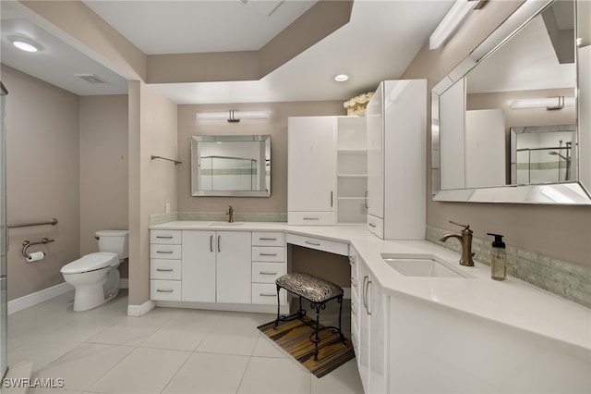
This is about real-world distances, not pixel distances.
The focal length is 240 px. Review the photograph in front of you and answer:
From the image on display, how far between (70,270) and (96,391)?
1.41m

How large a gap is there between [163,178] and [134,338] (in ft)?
5.45

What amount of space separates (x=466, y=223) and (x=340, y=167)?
5.34 feet

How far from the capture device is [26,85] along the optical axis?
2668 millimetres

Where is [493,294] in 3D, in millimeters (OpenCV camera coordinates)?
(739, 363, 894)

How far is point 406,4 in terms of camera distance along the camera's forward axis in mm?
1480

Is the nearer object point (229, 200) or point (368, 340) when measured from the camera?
point (368, 340)

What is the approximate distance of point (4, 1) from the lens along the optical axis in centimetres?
147

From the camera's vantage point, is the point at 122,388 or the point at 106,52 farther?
the point at 106,52

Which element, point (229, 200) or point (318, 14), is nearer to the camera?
point (318, 14)

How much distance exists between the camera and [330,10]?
1786mm

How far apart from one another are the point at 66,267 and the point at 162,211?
1.02 m

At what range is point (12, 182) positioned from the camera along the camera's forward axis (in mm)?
2539

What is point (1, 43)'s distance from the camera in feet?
6.97

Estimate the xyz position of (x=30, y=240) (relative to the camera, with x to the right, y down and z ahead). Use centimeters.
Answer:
(-298, 48, 270)

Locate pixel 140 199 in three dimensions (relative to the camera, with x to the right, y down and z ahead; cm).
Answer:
(-160, 2, 247)

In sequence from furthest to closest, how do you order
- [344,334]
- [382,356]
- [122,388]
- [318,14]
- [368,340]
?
[344,334], [318,14], [122,388], [368,340], [382,356]

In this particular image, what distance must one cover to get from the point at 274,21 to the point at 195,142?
174 cm

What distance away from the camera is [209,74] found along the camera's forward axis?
252 centimetres

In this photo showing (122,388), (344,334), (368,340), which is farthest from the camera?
(344,334)

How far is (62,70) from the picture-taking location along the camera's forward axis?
262cm

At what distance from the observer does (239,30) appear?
2199 millimetres

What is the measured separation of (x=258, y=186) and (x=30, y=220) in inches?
101
